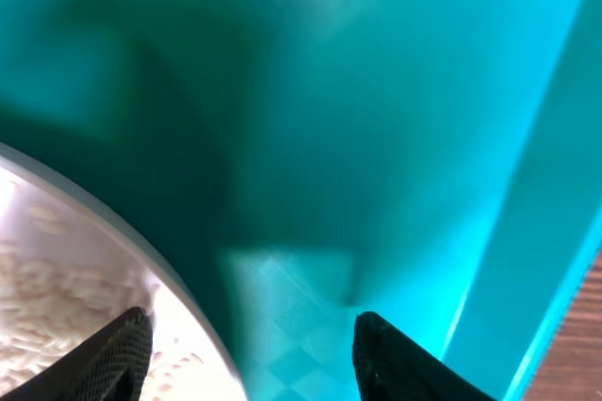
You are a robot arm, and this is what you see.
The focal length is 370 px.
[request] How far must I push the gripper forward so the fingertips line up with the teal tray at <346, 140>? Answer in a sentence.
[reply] Ignoring sideways offset, the teal tray at <346, 140> is ahead of the fingertips along the gripper's pointing direction by 11 mm.
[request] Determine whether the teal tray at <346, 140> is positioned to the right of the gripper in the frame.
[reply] Yes
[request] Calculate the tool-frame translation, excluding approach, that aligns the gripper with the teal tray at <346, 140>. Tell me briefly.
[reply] Move 22 mm to the right and 46 mm up.
